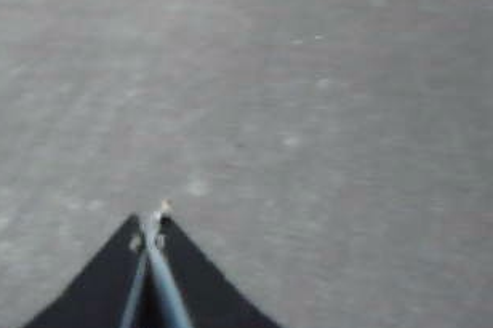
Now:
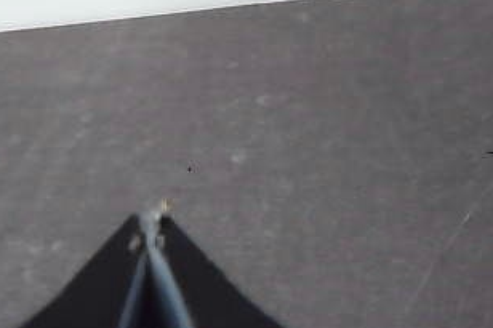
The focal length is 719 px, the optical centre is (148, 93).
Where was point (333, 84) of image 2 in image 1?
[400, 77]
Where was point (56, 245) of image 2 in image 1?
[95, 204]
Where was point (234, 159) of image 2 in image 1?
[287, 142]
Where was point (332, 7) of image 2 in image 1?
out of view
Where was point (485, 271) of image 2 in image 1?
out of view
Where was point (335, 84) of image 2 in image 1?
[402, 77]
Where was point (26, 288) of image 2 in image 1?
[60, 243]
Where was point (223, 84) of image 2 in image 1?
[283, 61]
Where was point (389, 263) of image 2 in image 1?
[438, 276]
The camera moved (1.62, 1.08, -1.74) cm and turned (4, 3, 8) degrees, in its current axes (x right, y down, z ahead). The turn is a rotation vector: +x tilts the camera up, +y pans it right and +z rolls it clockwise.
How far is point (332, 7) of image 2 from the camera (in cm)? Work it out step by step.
Same point in image 1: out of view, so can't triangulate
Depth: about 76.9 cm
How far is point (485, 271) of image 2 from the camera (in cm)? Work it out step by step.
Same point in image 1: out of view, so can't triangulate
Depth: about 44.5 cm
